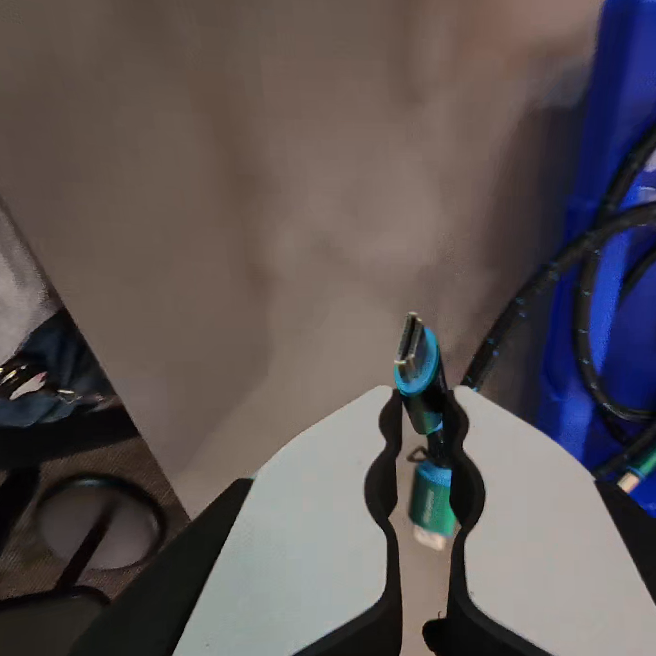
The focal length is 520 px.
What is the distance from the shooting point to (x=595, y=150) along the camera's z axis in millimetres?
183

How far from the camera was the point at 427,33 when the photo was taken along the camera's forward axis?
0.216 metres

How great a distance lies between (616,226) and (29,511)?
4.366ft

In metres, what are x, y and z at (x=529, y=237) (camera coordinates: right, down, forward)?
(0.093, -0.040, 0.234)

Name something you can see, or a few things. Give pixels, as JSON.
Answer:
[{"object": "teal cable plug", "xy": [420, 363]}]

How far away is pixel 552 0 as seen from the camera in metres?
0.209

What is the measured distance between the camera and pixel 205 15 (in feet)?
0.719

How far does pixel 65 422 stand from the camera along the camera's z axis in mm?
502

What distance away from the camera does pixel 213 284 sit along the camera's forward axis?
0.247m

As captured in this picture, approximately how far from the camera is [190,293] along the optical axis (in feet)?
0.816

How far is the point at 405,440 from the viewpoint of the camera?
267 mm

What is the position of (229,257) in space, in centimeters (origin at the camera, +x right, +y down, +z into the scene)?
(-3.8, -2.6, 24.4)
